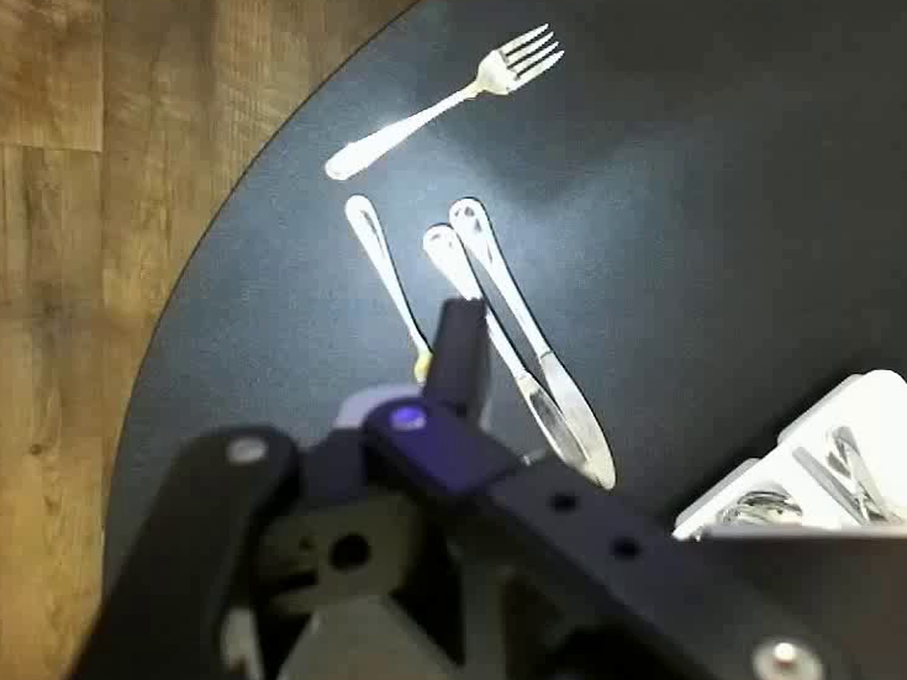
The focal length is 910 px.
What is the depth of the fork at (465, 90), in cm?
58.5
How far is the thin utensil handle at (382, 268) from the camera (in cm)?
59.9
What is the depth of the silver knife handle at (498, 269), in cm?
61.4
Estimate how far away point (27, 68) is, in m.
1.30
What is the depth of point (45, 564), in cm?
142.5
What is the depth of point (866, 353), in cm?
62.7
